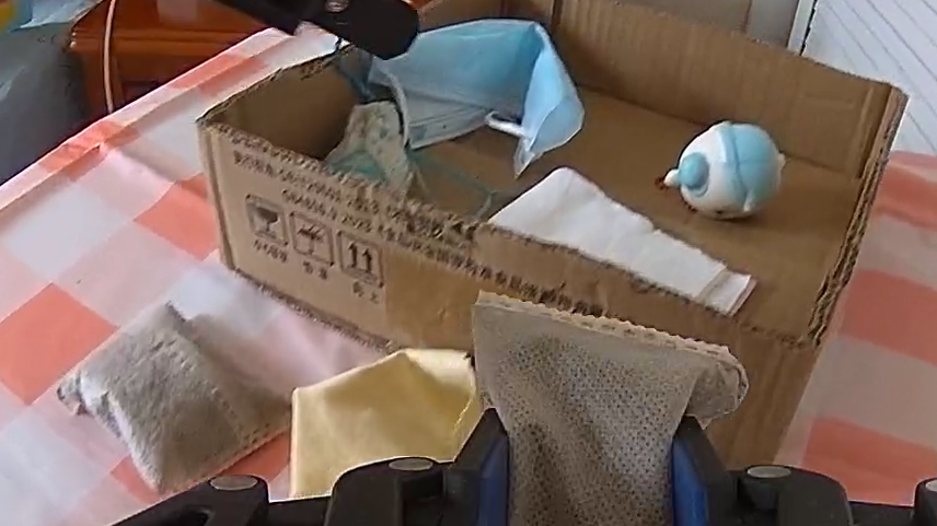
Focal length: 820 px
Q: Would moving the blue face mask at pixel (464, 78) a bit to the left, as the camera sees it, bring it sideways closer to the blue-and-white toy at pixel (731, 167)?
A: No
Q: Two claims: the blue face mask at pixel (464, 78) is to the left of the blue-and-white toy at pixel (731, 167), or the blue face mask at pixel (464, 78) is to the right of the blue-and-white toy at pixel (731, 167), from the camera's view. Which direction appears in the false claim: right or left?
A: Right
